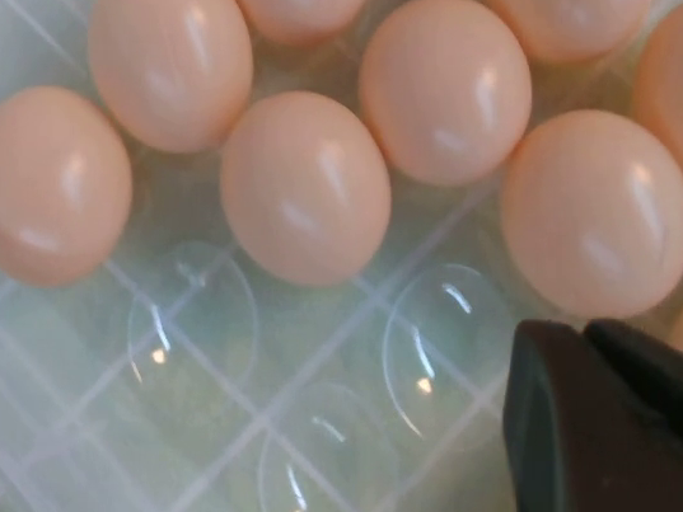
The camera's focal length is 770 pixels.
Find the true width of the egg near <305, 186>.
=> The egg near <305, 186>: about 4.1 cm.
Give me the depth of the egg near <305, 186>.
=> Roughly 17.8 cm from the viewpoint.
